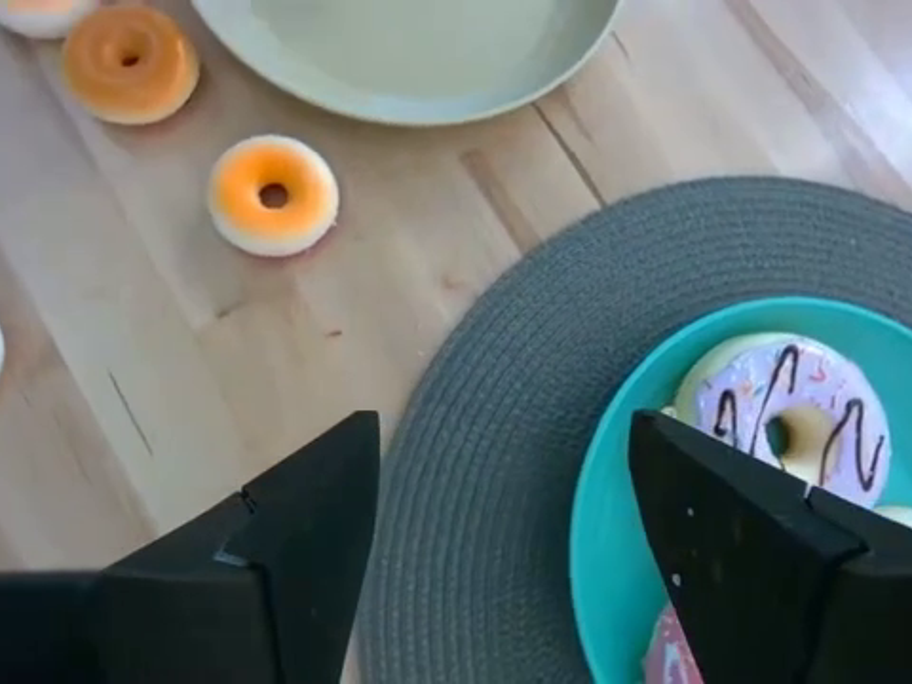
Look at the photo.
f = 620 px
[request] How far should I advance the hand so its fingertips are level with the pink donut near <785, 428>?
[reply] 4.5 in.
[request] What's the lateral misalignment of the teal plate near <618, 513> relative to the jaws?
[reply] Right by 2.0 in.
[request] Where does the pink donut near <785, 428> sit laterally compared with the fingertips?
[reply] Right by 4.5 in.
[request] Would the teal plate near <618, 513> remain out ahead of the end effector after it moves 8 in forward?
[reply] No.
